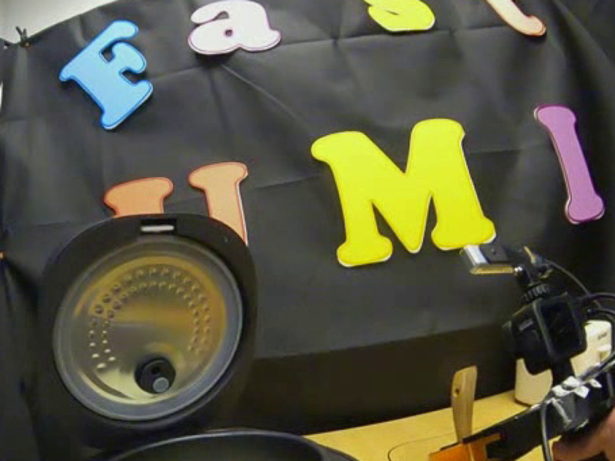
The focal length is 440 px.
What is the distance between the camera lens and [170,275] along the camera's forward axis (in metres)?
0.390

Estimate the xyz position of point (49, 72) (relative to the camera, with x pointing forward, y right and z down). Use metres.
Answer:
(0.957, -0.636, -0.530)

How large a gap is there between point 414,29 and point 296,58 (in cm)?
31.7

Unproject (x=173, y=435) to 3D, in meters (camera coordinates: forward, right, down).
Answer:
(0.381, -0.124, 0.241)

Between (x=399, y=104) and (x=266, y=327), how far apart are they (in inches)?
23.15

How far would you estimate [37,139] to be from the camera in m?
0.895

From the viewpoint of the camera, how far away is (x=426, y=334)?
0.804 meters

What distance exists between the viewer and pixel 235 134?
2.970 ft

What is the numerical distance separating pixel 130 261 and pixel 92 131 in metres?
0.730

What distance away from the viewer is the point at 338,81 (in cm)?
89.9

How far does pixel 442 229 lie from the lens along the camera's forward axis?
2.719 feet

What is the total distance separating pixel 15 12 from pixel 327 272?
1.809 metres

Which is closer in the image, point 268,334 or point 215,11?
point 268,334

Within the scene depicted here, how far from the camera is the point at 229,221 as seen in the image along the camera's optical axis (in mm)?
859

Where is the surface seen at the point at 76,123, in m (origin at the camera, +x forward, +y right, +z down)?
(0.930, -0.538, -0.324)

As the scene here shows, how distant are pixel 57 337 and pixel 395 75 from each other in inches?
34.47

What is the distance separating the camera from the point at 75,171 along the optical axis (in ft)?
2.935

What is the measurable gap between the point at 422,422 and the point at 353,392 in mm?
162

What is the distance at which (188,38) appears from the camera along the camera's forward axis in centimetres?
95.7

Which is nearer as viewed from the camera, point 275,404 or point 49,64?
point 275,404
